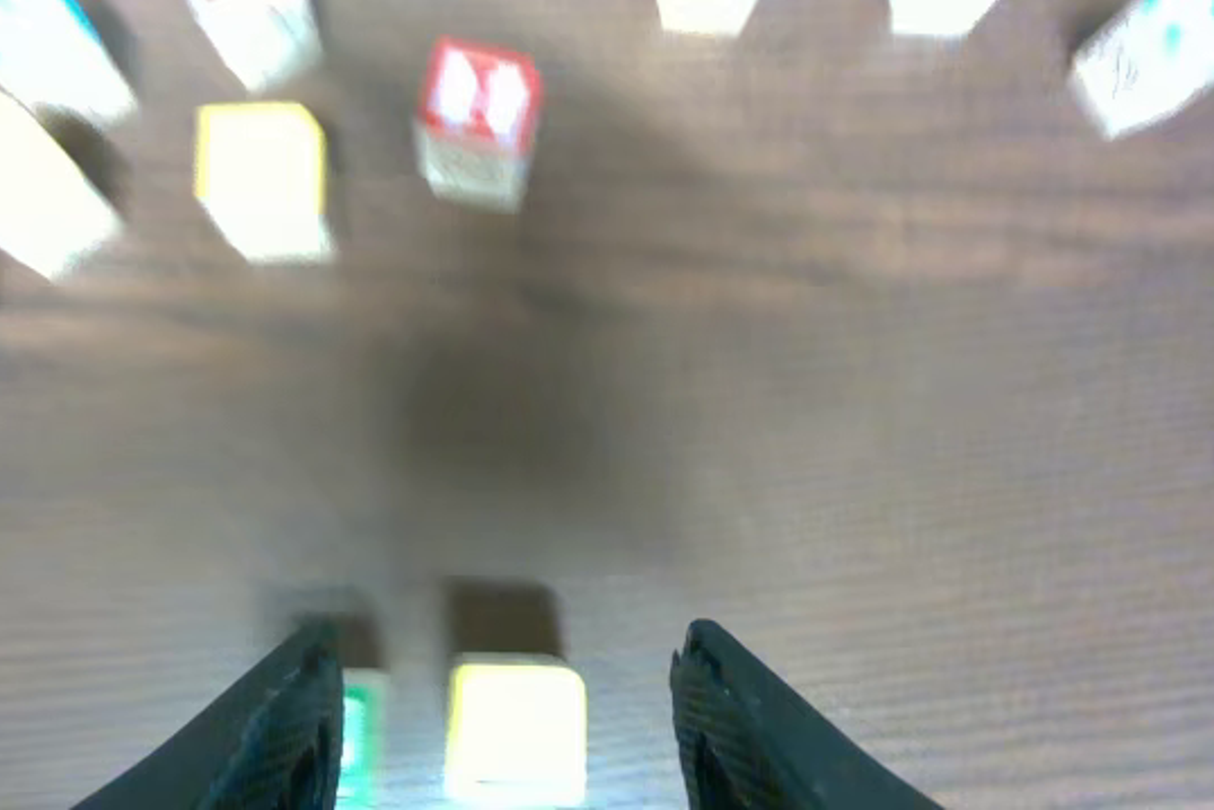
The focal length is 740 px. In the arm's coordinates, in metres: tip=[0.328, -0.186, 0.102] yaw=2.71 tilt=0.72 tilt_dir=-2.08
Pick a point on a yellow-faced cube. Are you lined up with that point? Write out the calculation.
Yellow-faced cube: pixel (515, 725)
Where the gripper would land if lowered vertically: (467, 630)
Offset right in the picture ≈ 0.011 m
Offset up in the picture ≈ -0.020 m
Picture right, in the arm's axes = (cos(yaw), sin(yaw)) = (cos(2.71), sin(2.71)) = (-0.908, 0.418)
Picture up, in the arm's axes = (-sin(yaw), cos(yaw)) = (-0.418, -0.908)
Move = offset right × picture right + offset up × picture up = 0.011 × (-0.908, 0.418) + (-0.020) × (-0.418, -0.908) = (-0.002, 0.023) m
Goal = tip + move = (0.328, -0.186) + (-0.002, 0.023) = (0.326, -0.163) m
Distance to move = √((-0.002)² + 0.023²) = 0.023 m
Lined up (within 0.02 m)? 0.023 ≥ 0.02, so no
